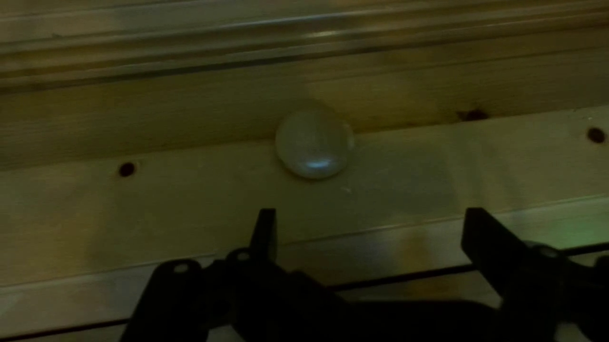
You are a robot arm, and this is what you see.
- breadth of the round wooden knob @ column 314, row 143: 45 millimetres
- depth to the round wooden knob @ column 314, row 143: 191 millimetres
